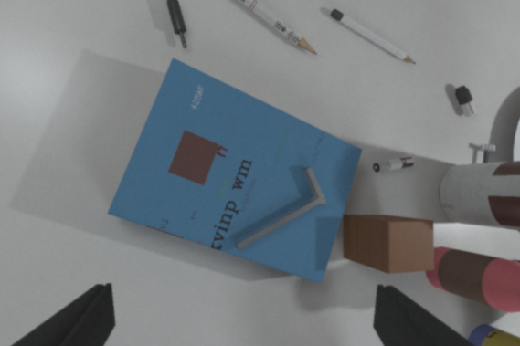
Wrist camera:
Q: How far must the fingertips go to be at the plug at [176, 17]?
A: 236 mm.
Q: How should I move — left/right, up/down — so the gripper aims at the pencil at [370, 36]?
A: 129 mm to the right; 133 mm up.
Q: Find which of the block and the battery is closer to the robot's fingertips.
A: The block.
Q: State the distance between the gripper fingertips and the book.
A: 146 mm.
Q: Can you tell me how I should move the hand, sideways, vertically and forward or back, to get to pixel [63, 189]?
A: 136 mm to the left; 3 mm up; 133 mm forward.
Q: If I wanted my jaws lined up with the hex key, how far would I slide sideways?
A: 35 mm to the right.
